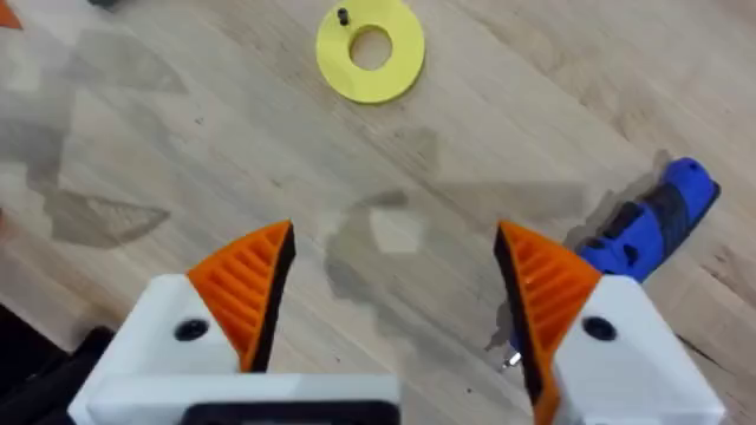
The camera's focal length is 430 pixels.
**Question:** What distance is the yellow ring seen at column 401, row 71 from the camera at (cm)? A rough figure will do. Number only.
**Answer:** 35

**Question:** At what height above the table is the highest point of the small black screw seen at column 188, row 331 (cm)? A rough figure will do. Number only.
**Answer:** 26

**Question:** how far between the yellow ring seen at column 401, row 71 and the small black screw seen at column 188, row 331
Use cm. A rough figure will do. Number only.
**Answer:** 28

